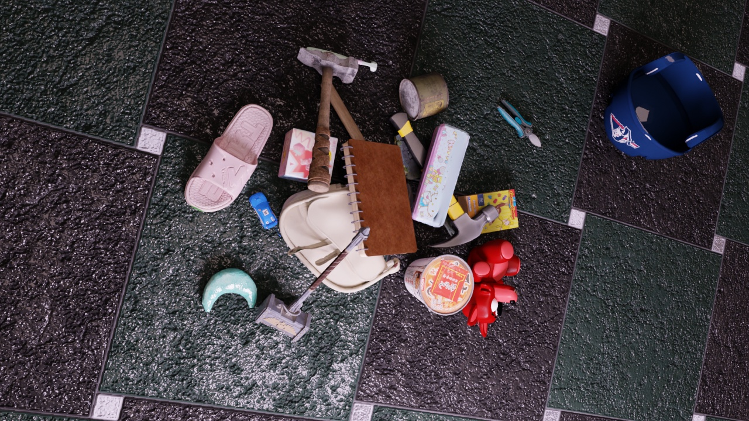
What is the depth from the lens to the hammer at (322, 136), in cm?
103.5
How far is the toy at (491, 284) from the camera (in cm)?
118.3
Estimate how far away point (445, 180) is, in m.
1.137
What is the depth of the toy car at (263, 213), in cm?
105.3
